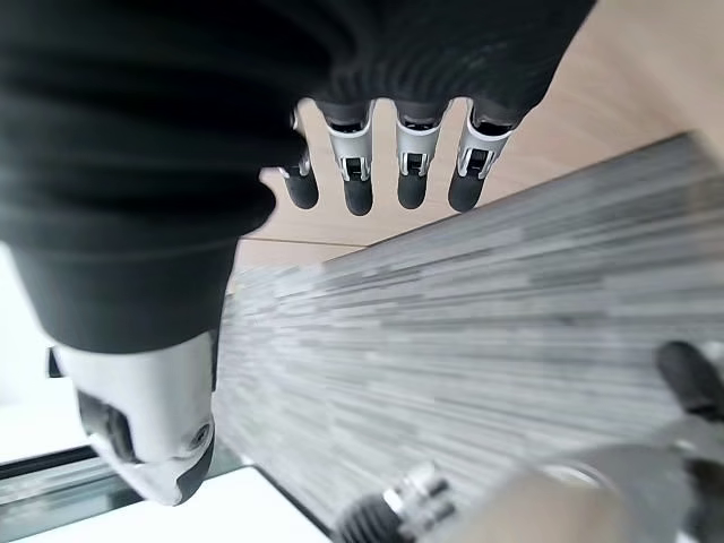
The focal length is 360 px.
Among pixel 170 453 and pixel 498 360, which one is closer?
pixel 170 453

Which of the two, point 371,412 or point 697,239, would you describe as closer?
point 697,239

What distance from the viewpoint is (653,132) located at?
530 millimetres

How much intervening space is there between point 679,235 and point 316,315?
111.1 cm

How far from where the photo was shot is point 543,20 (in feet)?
0.26

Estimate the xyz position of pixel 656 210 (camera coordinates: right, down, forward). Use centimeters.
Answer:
(51.2, -12.8, 58.7)

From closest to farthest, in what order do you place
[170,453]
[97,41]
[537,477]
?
[97,41] → [170,453] → [537,477]

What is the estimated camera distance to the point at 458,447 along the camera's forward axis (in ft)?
3.06

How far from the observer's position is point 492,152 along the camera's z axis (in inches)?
6.10

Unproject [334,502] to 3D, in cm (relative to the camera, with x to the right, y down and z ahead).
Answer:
(-3.9, 84.2, 141.6)

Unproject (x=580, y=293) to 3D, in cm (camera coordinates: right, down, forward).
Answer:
(45.1, 0.9, 68.5)

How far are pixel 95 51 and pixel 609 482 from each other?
0.33 meters

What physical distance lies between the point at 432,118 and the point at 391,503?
1.066 ft

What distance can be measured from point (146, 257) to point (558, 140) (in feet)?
1.98

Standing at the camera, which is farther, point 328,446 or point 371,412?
point 328,446

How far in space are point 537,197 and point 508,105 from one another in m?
0.72

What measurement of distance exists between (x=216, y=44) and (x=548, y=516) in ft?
0.95

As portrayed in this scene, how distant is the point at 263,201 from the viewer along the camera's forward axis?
109 millimetres

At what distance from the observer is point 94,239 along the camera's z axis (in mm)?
90

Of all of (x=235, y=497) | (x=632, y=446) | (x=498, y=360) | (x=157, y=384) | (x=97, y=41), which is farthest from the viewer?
(x=235, y=497)

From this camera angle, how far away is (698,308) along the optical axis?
0.55 metres

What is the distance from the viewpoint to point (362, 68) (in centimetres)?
9.7

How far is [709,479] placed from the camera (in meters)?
0.27
